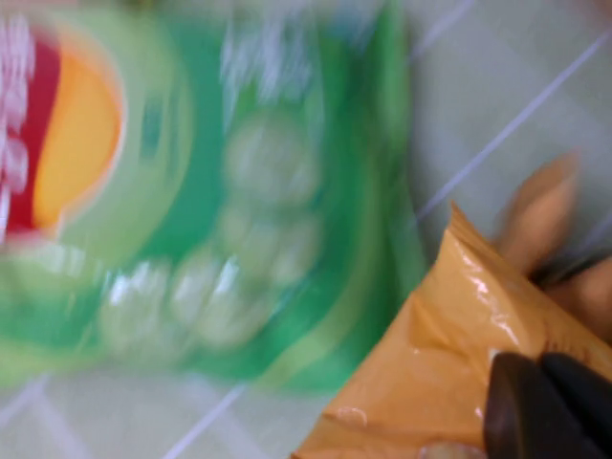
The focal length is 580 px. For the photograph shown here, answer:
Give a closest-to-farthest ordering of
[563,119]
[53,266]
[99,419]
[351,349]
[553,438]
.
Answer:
1. [553,438]
2. [53,266]
3. [351,349]
4. [99,419]
5. [563,119]

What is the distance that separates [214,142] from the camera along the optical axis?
0.492 ft

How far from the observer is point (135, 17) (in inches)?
6.16

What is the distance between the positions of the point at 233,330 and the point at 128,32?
0.275 feet

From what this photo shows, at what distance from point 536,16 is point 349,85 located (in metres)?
0.10

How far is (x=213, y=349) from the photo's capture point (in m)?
0.16

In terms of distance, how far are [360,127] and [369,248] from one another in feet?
0.13

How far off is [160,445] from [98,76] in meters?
0.12

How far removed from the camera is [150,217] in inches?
5.59

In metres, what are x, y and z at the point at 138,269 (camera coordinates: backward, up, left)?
(-0.146, -0.007, 0.042)

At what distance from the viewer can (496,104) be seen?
0.22 metres

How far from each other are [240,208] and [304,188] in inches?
0.75

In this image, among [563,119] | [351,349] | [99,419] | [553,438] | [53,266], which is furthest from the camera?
[563,119]

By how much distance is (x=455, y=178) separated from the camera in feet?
0.70

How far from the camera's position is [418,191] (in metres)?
0.21

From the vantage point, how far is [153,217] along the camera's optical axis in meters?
0.14

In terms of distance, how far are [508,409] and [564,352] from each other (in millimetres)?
16

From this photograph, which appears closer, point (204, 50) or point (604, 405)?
point (604, 405)

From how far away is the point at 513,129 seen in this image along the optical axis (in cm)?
21.9

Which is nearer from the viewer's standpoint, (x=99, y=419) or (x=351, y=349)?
(x=351, y=349)

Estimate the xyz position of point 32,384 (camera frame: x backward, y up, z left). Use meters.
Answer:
(-0.194, -0.047, 0.090)

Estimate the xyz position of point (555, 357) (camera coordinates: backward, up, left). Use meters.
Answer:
(-0.108, -0.021, -0.046)

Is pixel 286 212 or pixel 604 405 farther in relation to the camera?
pixel 286 212
